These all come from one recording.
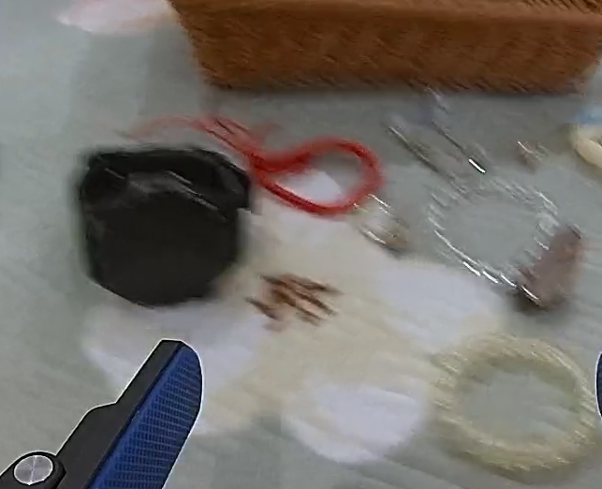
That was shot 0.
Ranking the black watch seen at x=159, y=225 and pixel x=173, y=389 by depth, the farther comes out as the black watch seen at x=159, y=225.
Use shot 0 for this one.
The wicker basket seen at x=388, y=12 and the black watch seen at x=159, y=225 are 15.1 centimeters apart.
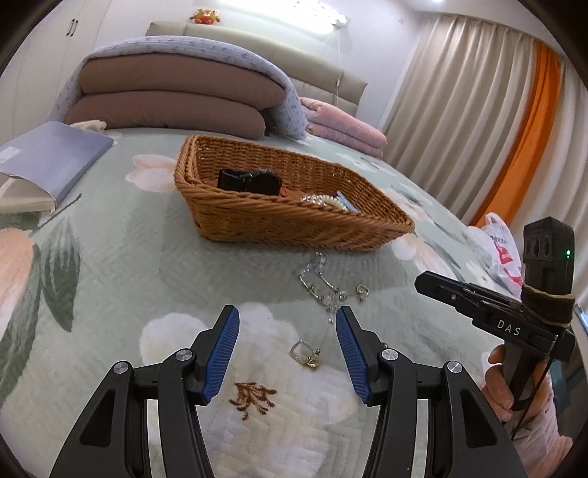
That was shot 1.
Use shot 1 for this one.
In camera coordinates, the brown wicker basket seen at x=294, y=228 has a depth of 21.1 centimeters.
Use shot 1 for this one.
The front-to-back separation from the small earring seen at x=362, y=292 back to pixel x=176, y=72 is 16.9 centimeters.
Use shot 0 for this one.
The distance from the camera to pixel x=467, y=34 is 27.8 centimeters.
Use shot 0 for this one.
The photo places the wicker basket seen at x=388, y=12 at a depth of 25.2 centimeters.
